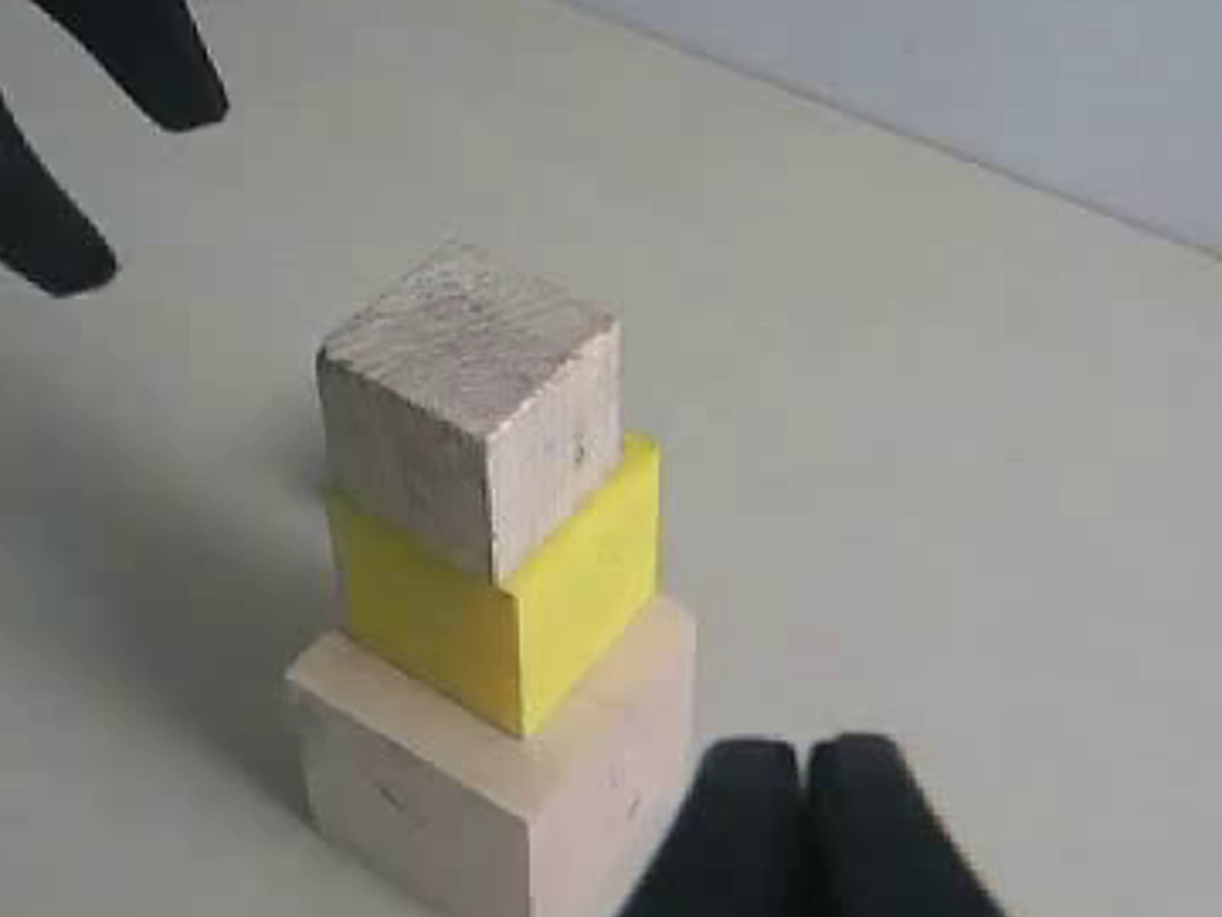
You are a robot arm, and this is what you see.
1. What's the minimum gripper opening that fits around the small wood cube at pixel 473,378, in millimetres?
71 millimetres
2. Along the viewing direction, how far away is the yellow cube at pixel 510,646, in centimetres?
40.8 centimetres
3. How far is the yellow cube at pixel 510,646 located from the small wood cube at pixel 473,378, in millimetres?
75 millimetres
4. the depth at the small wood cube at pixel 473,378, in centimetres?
37.1 centimetres
